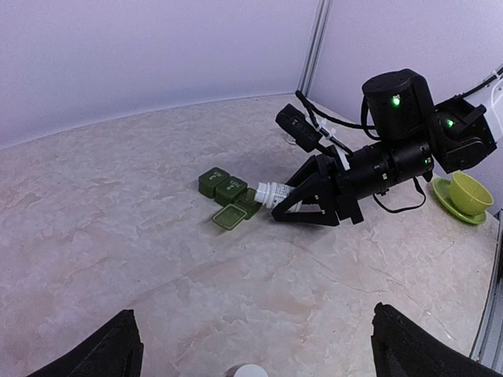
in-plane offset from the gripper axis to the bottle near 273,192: 25 mm right, 65 mm down
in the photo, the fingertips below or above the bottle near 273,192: below
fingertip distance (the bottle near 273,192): 247 mm
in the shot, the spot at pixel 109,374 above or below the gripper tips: below
